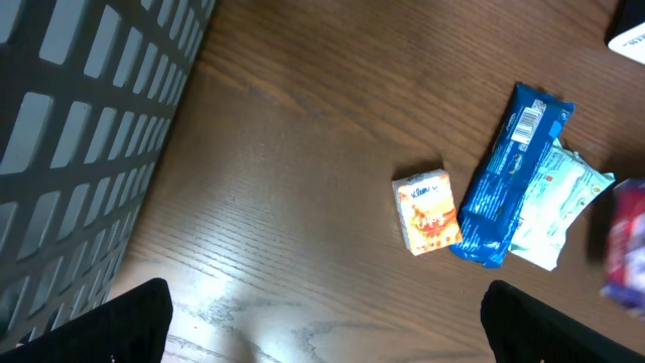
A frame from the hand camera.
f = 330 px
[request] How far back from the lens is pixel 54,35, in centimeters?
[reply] 10.5
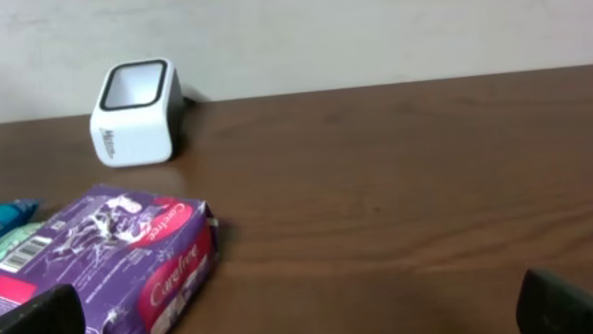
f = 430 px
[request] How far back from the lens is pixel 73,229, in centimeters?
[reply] 30.5
